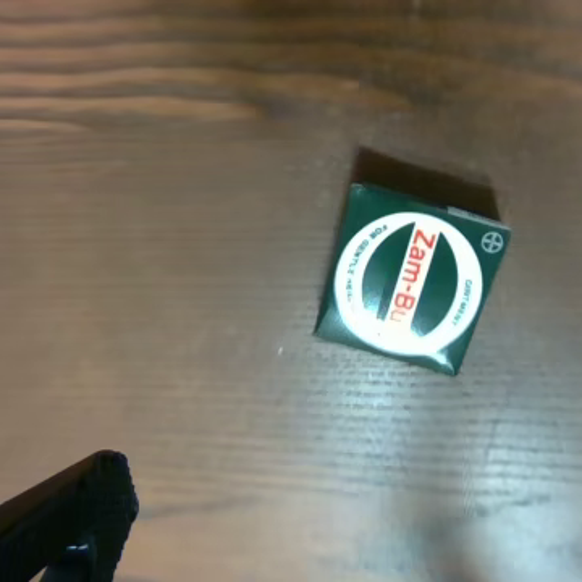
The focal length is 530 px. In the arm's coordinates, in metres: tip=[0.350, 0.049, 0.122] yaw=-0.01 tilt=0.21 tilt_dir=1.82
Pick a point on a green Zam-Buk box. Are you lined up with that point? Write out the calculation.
Green Zam-Buk box: pixel (421, 251)
Where the gripper would land: (376, 309)
Gap right in the image ≈ 0.017 m
Gap up in the image ≈ 0.023 m
Image right, in the arm's axes = (cos(yaw), sin(yaw)) = (cos(-0.01), sin(-0.01)) = (1.000, -0.010)
Image up, in the arm's axes = (-sin(yaw), cos(yaw)) = (0.010, 1.000)
Move = gap right × image right + gap up × image up = 0.017 × (1.000, -0.010) + 0.023 × (0.010, 1.000) = (0.017, 0.023) m
Target = tip + move = (0.350, 0.049) + (0.017, 0.023) = (0.367, 0.072) m
Distance to move = √(0.017² + 0.023²) = 0.029 m
Lined up (within 0.02 m)? 0.029 ≥ 0.02, so no
